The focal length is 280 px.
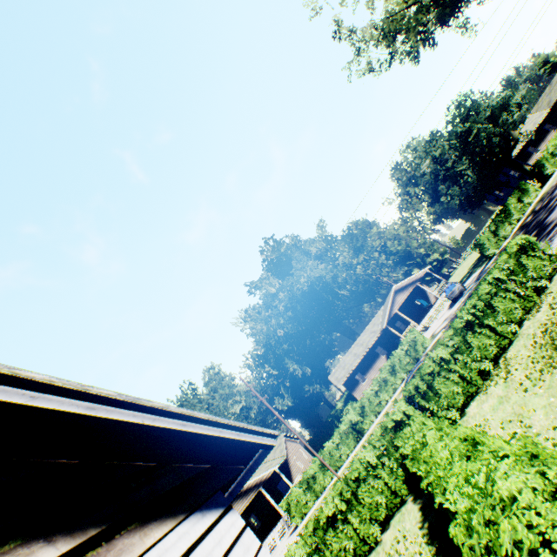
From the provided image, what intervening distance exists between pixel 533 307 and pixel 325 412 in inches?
2955

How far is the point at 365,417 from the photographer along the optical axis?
25891mm

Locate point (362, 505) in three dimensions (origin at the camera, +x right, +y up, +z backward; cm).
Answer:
(314, -848, -1041)

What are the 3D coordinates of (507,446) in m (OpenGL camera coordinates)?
(2.98, -2.19, -3.62)

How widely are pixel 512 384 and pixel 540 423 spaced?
283cm

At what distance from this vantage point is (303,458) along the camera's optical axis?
3950 cm

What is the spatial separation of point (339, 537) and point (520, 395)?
319 inches

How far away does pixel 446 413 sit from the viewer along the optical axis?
426 inches

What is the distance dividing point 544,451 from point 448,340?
9.92m

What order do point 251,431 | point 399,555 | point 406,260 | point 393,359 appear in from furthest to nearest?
point 406,260 > point 393,359 > point 399,555 > point 251,431

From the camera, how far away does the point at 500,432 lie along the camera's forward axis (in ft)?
26.2

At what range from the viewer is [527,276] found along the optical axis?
11.8 metres

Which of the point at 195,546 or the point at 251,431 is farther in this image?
the point at 251,431

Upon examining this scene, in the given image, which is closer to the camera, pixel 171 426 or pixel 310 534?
pixel 171 426

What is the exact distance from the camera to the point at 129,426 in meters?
2.36

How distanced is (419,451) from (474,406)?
18.6 feet

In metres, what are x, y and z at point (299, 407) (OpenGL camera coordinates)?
(4.35, -26.36, -56.81)

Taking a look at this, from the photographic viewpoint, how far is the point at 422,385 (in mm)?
11125

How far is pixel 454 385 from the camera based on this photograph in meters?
11.1

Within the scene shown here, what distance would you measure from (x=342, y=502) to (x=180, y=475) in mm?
10359

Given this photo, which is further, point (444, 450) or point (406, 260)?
point (406, 260)

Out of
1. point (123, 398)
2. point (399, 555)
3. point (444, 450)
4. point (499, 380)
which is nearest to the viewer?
point (123, 398)

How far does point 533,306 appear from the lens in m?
11.4
